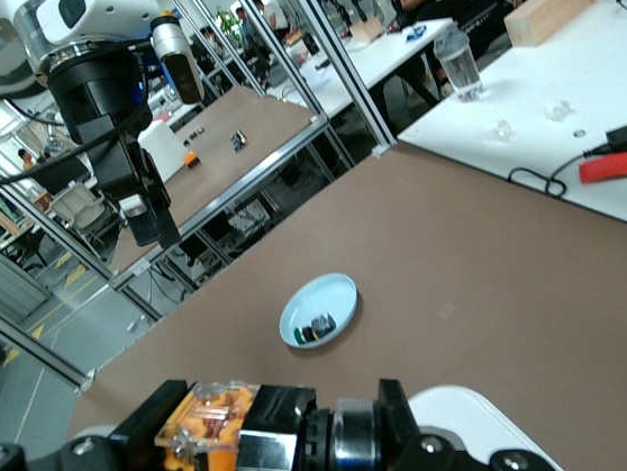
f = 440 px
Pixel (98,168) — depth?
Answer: The distance between the camera and pixel (98,168) comes out to 35 cm.
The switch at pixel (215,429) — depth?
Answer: The distance between the camera and the switch at pixel (215,429) comes out to 13 cm.
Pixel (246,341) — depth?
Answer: The distance between the camera and pixel (246,341) comes out to 97 cm.
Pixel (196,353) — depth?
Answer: The distance between the camera and pixel (196,353) comes out to 105 cm.
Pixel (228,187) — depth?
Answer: The distance between the camera and pixel (228,187) comes out to 186 cm.
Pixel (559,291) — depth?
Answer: The distance between the camera and pixel (559,291) comes out to 63 cm.
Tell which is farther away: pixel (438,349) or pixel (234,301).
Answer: Between pixel (438,349) and pixel (234,301), the one lying at greater depth is pixel (234,301).
